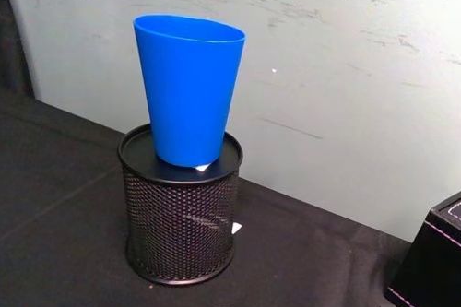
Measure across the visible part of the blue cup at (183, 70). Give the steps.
Real size ≈ 9.4 cm
Opposite edges: (170, 162), (191, 18)
Size in the image = √((191 - 170)² + (162 - 18)²) = 146 px
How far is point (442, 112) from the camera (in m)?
0.529
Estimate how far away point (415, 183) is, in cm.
60.3
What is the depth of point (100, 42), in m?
0.720
